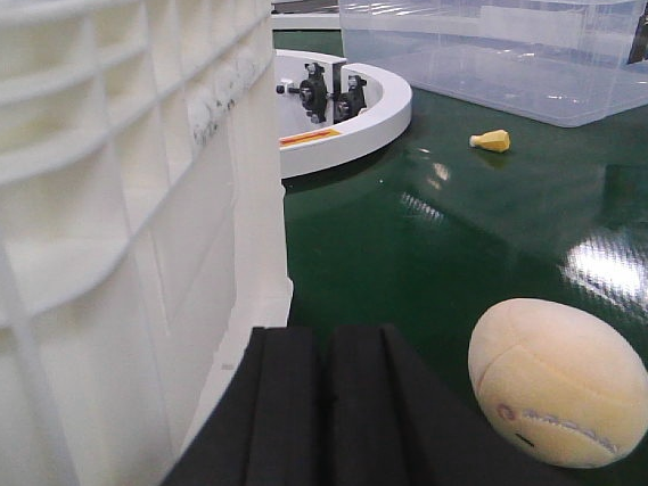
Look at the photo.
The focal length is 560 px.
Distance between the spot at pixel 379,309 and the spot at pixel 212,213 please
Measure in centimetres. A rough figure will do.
20 centimetres
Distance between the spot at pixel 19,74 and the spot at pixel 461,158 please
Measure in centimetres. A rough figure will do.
59 centimetres
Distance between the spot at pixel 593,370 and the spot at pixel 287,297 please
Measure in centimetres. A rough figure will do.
19 centimetres
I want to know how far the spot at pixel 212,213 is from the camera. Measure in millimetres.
218 millimetres
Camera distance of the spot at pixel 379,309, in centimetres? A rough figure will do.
39 centimetres
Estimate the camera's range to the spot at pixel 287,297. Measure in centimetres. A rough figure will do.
37 centimetres
